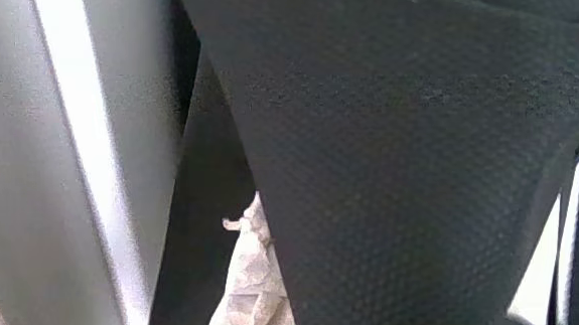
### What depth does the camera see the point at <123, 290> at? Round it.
15 in

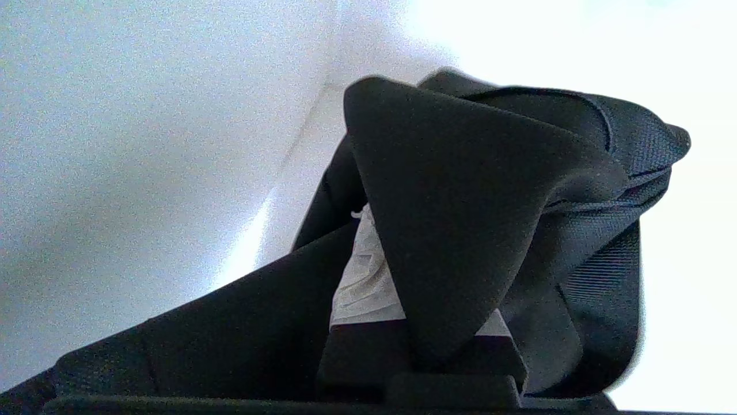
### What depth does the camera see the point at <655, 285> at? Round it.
18 in

